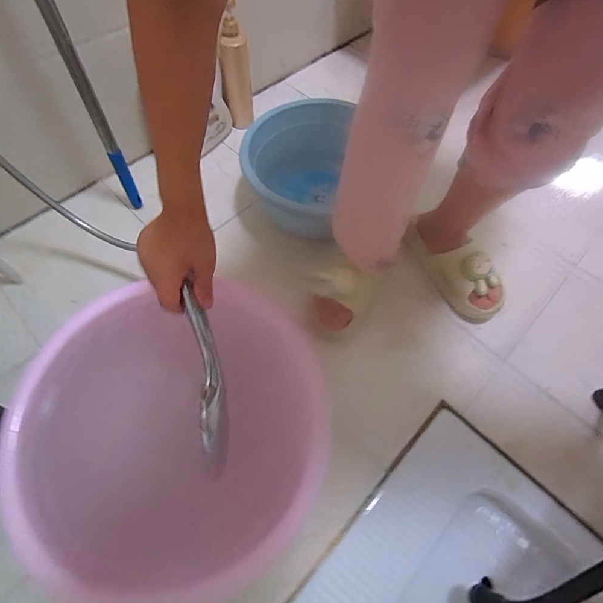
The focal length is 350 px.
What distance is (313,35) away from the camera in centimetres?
106.0

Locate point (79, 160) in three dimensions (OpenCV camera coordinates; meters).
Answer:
(-0.514, -0.328, 0.777)

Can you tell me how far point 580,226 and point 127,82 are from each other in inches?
42.37

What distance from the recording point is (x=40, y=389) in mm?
431

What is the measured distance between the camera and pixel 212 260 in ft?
1.257

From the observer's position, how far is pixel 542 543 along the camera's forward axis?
578 mm

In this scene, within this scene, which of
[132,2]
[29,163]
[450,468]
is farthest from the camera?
[29,163]

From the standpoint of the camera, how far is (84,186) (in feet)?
2.664

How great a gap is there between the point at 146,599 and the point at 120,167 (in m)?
0.714

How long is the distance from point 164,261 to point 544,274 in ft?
2.664

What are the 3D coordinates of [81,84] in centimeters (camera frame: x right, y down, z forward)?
(-37.1, -36.5, 56.2)

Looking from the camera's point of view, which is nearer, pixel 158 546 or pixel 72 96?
pixel 158 546

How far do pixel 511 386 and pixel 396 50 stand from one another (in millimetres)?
575

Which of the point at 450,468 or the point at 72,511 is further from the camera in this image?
the point at 450,468

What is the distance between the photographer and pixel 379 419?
61.7cm

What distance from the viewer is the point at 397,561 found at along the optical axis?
1.736 feet

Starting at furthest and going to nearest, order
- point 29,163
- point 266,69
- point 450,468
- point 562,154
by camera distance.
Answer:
point 266,69 > point 29,163 > point 450,468 > point 562,154

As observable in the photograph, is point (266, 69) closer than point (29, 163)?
No

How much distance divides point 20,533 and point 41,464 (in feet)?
0.224

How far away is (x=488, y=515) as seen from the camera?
2.069ft

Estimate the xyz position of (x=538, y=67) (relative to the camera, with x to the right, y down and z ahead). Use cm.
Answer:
(24.1, -24.0, 36.9)

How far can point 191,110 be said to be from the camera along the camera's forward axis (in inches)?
12.82

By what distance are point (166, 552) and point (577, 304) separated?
0.841m
